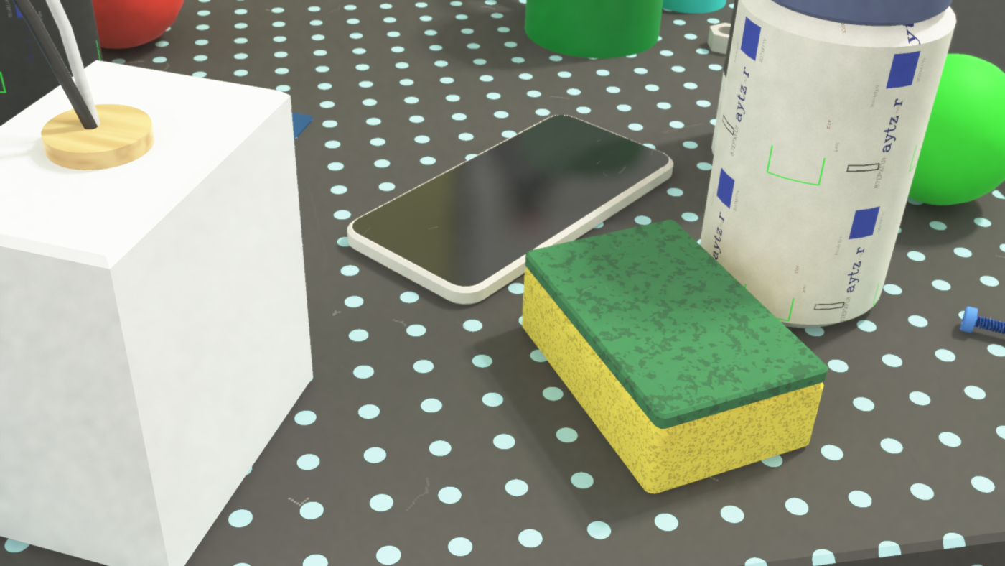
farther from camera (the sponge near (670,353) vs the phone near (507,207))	phone
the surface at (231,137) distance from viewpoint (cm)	30.7
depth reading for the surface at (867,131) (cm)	37.6
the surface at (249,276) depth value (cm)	33.0
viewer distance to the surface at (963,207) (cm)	50.8
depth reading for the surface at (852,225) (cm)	39.8
